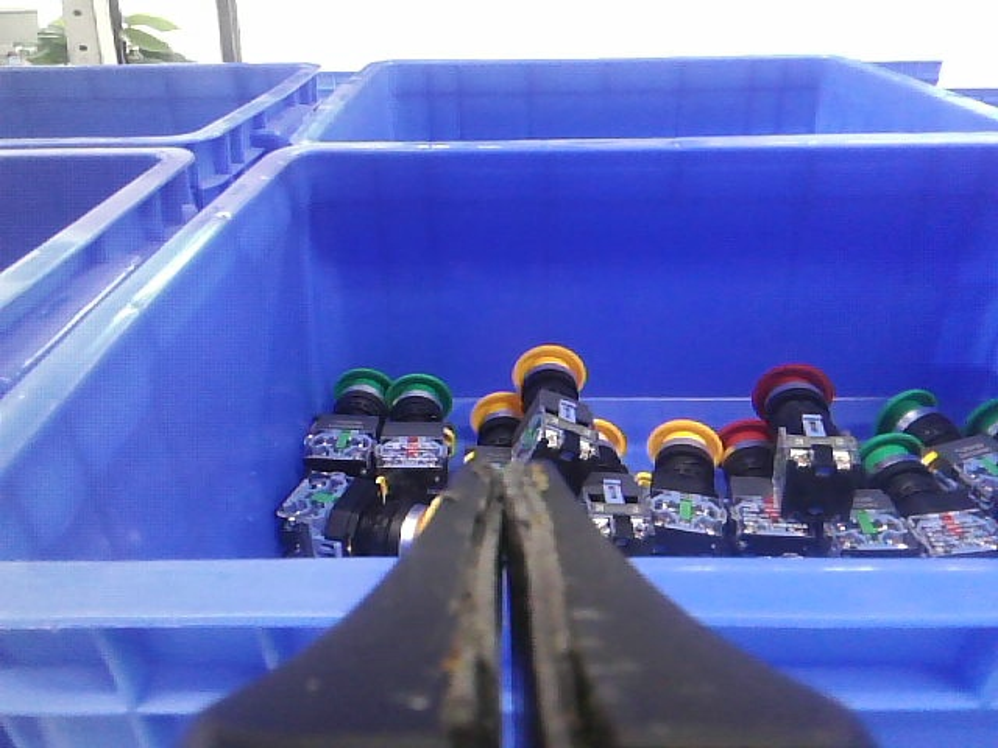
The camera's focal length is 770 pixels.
gripper advance to level with the yellow button at 549,370	271mm.
fingertip-to-red button at 794,391 distance	298mm.
the yellow button at 549,370 left/right of gripper	Right.
